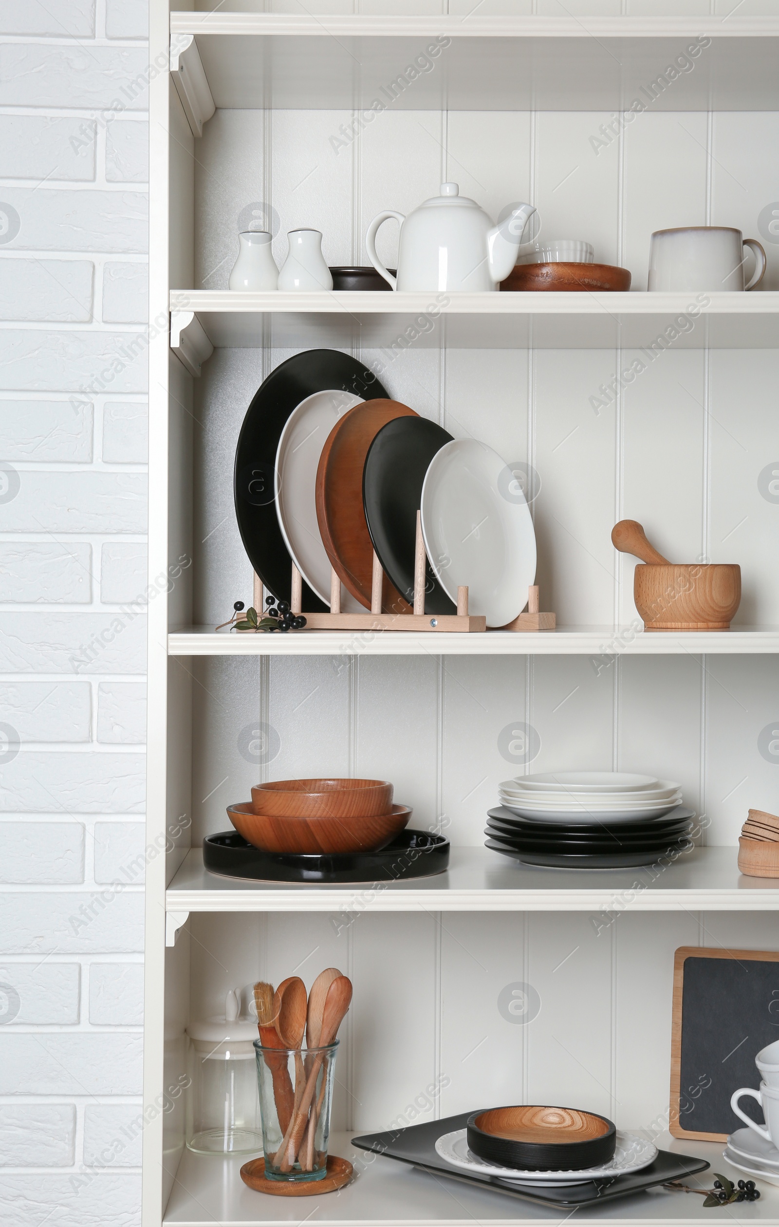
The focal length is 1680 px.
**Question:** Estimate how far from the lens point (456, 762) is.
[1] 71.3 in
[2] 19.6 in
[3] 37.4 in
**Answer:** [1] 71.3 in

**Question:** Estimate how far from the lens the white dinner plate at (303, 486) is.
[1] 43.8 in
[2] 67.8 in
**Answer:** [2] 67.8 in

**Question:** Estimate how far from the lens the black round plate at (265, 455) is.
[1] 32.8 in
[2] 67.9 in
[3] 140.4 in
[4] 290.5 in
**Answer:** [2] 67.9 in

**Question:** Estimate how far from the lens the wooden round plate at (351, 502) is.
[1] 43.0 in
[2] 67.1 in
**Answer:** [2] 67.1 in

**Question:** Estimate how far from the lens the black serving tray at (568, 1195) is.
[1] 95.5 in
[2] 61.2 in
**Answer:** [2] 61.2 in

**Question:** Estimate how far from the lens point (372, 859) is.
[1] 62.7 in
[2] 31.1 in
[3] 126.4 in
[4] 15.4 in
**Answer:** [1] 62.7 in

